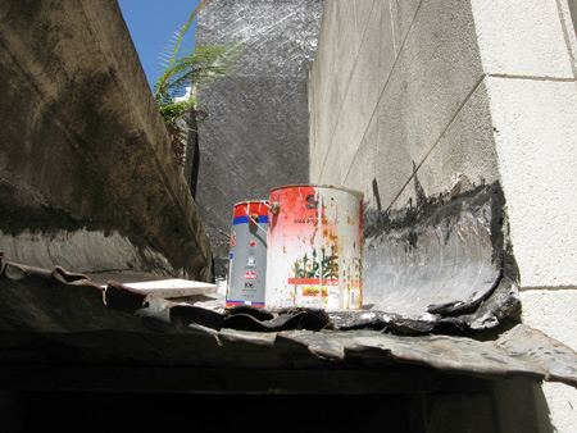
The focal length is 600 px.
How far from the camera would you say the metal bucket located at (314, 247) is? Don't use digits. Answer: one hundred four centimetres
Report the depth value at the smaller paint can located at (248, 254). Don't use digits. Answer: one hundred twenty-eight centimetres
Can you tell if the spot at (555, 153) is closer to the camera than the paint can rim located at (318, 186)? Return a boolean. Answer: true
